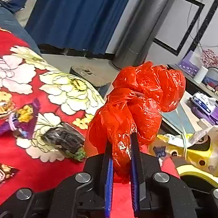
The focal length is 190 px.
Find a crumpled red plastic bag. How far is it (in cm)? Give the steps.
Location: (141, 97)
Edge pixels: (106, 97), (158, 131)
Size in pixels = sqrt((158 - 106)^2 + (131 - 97)^2) = 62 px
Real size ≈ 4.6 cm
Distance from the camera = focal length * real size / size in pixels = 190 * 4.6 / 62 = 14.1 cm
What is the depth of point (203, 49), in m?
2.162
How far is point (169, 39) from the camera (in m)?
2.423
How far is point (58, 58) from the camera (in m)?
2.004
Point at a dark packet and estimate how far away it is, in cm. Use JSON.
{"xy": [64, 139], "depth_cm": 26.1}
